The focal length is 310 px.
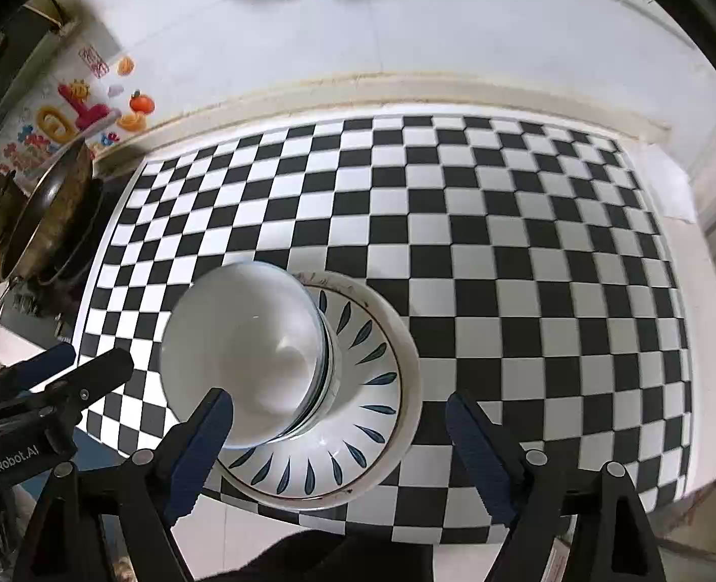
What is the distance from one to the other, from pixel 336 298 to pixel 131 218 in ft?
1.370

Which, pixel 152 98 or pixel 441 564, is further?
pixel 441 564

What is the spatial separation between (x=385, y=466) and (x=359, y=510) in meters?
0.054

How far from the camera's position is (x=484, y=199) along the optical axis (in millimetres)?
304

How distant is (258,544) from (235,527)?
0.380 feet

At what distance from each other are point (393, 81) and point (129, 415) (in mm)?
575

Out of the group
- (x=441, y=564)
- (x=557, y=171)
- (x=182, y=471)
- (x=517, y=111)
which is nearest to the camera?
(x=182, y=471)

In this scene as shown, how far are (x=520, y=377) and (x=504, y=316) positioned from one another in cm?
5.5

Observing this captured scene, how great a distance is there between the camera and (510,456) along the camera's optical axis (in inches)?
2.89

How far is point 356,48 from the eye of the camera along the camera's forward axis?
34.7cm

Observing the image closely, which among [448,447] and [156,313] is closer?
[448,447]

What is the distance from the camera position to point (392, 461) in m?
0.198

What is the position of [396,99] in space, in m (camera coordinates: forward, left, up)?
(0.406, -0.062, 0.292)

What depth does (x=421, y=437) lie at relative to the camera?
0.733ft

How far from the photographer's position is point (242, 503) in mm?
219

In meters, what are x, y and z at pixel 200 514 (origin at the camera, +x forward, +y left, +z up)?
(0.900, 0.635, -0.909)

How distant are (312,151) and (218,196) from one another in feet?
0.461

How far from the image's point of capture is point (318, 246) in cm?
31.4

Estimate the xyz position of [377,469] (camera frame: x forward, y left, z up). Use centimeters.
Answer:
(19.6, -1.6, -12.7)

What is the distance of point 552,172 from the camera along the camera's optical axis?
11.95 inches

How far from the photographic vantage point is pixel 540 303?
24.8 cm

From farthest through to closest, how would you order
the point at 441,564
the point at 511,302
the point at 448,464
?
the point at 441,564 → the point at 511,302 → the point at 448,464

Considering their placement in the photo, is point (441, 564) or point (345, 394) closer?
point (345, 394)
